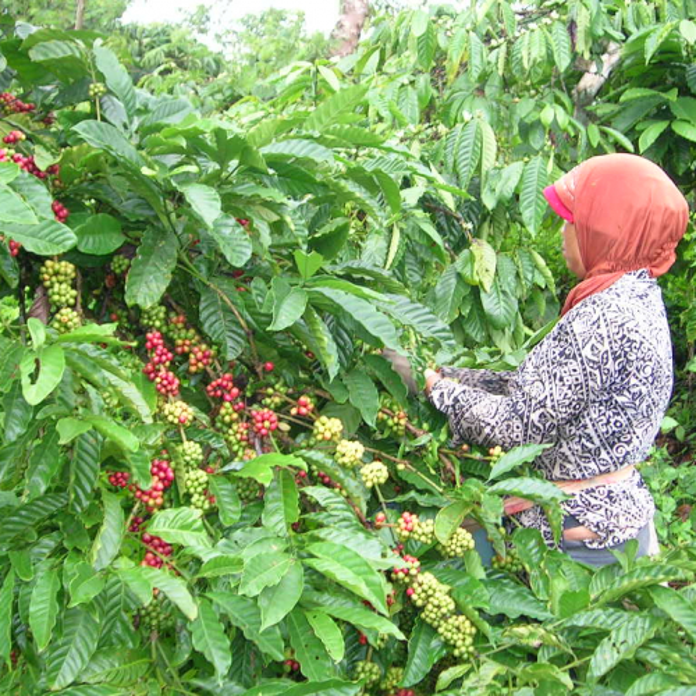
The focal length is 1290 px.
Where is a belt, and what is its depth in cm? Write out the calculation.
Location: (571, 487)
Opposite edges: (504, 508), (635, 469)
Span in pixels = sqrt((635 - 504)**2 + (508 - 469)**2) = 137 px
True span ~ 26.8 cm
Depth = focal length * true span / span in pixels = 1290 * 26.8 / 137 = 252.4 cm
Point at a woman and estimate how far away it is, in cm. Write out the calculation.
Location: (590, 361)
Opposite edges: (551, 544), (629, 155)
Span in pixels = sqrt((629 - 551)**2 + (544 - 155)**2) = 397 px
True span ~ 79.4 cm
Depth = focal length * true span / span in pixels = 1290 * 79.4 / 397 = 258.0 cm
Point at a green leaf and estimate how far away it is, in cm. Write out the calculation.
Location: (212, 639)
Opposite edges: (199, 600), (222, 682)
Span in pixels = sqrt((222 - 199)**2 + (682 - 600)**2) = 85 px
True span ~ 12.9 cm
Depth = focal length * true span / span in pixels = 1290 * 12.9 / 85 = 195.8 cm
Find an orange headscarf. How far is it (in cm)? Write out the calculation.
Location: (621, 219)
Opposite edges: (606, 288), (634, 155)
Span in pixels = sqrt((634 - 606)**2 + (288 - 155)**2) = 136 px
True span ~ 27.7 cm
Depth = focal length * true span / span in pixels = 1290 * 27.7 / 136 = 262.7 cm
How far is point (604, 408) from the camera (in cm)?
253.9
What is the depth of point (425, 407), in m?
2.592
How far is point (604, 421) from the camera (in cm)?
254.8
